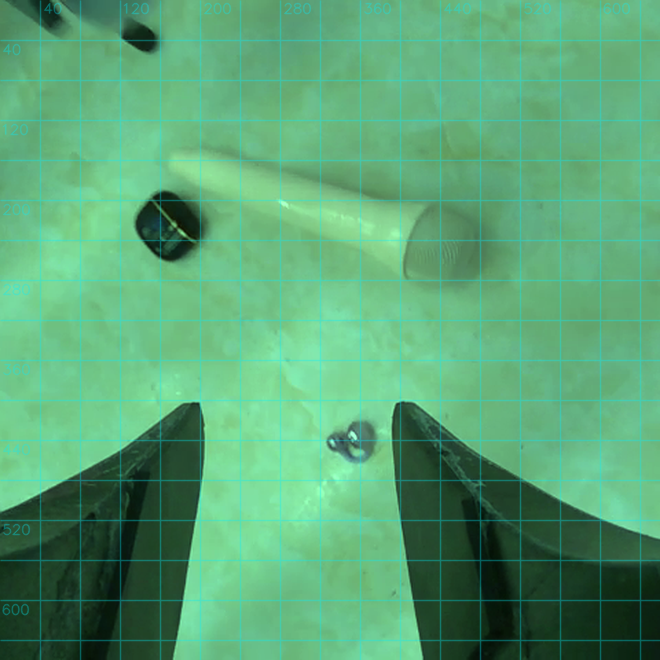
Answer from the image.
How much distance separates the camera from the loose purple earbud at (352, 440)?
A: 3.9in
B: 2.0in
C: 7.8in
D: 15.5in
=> D: 15.5in
